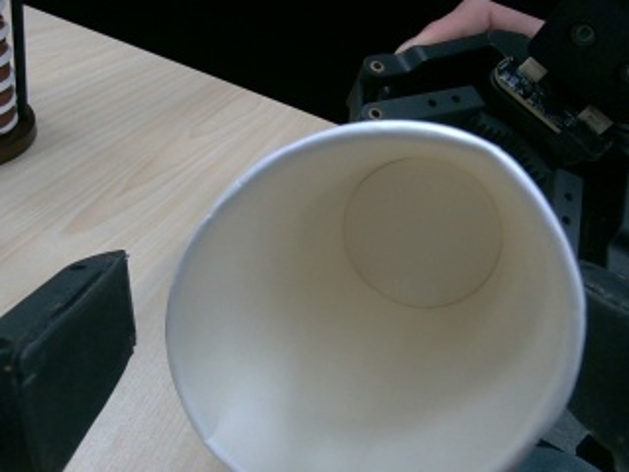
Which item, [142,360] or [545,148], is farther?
[142,360]

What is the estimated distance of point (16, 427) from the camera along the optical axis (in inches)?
2.25

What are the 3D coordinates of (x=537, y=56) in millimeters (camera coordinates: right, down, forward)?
(75, -60, 147)

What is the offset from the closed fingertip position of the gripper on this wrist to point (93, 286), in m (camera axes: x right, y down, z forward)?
(-0.042, 0.001, -0.040)

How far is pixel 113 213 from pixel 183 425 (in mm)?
142

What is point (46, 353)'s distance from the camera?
0.199ft

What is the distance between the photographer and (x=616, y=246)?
0.141m

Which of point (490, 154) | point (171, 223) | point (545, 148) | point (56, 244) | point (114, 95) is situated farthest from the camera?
point (114, 95)

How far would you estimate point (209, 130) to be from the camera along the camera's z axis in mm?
363

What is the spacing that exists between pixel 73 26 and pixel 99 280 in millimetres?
493

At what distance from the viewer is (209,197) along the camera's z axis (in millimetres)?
295

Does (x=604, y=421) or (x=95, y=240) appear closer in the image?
(x=604, y=421)

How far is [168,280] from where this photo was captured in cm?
23.0

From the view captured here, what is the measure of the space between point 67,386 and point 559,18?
16.2 cm

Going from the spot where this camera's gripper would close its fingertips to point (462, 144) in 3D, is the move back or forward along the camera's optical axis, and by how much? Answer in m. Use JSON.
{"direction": "back", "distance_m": 0.051}

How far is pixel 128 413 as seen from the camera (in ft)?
0.563

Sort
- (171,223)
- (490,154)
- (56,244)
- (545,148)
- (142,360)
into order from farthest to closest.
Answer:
1. (171,223)
2. (56,244)
3. (142,360)
4. (545,148)
5. (490,154)

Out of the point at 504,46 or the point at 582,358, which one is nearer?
the point at 582,358

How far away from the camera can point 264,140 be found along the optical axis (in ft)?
1.237

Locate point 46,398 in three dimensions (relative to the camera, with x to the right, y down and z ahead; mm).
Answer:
(-40, 24, 61)

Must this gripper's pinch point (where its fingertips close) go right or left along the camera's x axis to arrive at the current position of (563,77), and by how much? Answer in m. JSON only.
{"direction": "right", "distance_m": 0.080}

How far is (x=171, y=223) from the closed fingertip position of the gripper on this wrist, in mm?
177

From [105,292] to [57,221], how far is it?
0.195 meters

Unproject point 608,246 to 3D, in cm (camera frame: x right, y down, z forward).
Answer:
(9.3, 0.3, 14.1)

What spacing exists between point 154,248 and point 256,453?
0.593 feet

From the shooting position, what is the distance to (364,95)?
15.5cm

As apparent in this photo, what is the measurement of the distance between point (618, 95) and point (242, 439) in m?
0.148
